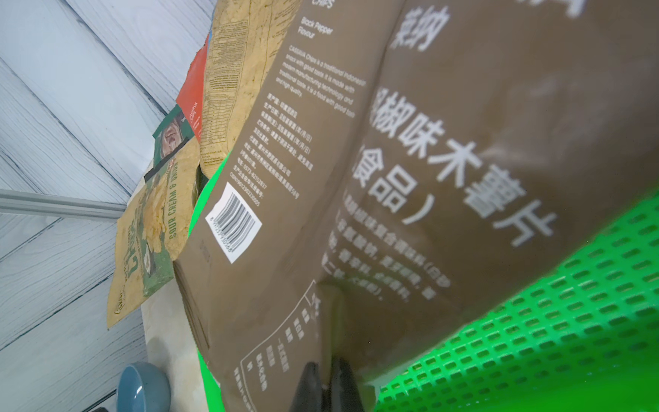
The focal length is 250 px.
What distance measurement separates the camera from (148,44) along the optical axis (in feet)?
1.360

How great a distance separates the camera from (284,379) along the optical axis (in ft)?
0.328

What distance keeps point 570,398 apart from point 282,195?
0.191 metres

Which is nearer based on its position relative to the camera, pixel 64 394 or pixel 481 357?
pixel 481 357

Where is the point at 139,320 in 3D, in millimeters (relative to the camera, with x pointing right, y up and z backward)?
(-392, -220, -502)

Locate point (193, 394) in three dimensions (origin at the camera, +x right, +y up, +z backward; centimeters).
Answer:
(-20.4, -26.4, -36.0)

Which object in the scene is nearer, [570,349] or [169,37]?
[570,349]

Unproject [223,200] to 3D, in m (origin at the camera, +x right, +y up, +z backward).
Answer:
(-0.069, 0.003, -0.165)

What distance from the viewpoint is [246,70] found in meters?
0.318

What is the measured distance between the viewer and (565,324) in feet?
0.485

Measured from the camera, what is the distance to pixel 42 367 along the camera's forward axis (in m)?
0.390

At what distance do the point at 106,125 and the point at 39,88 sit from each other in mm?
90

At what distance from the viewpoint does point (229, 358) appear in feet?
0.436

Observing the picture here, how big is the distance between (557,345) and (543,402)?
0.032m

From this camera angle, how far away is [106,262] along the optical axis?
0.524 metres

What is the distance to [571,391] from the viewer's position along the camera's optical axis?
13.8cm

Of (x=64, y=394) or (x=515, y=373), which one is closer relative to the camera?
(x=515, y=373)

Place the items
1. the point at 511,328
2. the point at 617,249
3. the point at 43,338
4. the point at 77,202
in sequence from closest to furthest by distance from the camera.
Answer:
the point at 617,249 < the point at 511,328 < the point at 43,338 < the point at 77,202

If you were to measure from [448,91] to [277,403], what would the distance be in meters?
0.121

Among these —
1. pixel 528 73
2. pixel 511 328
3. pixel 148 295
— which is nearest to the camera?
pixel 528 73

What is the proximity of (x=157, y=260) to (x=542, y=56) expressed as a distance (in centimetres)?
42.8

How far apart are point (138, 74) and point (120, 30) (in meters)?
0.061

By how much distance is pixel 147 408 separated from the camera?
0.341 metres
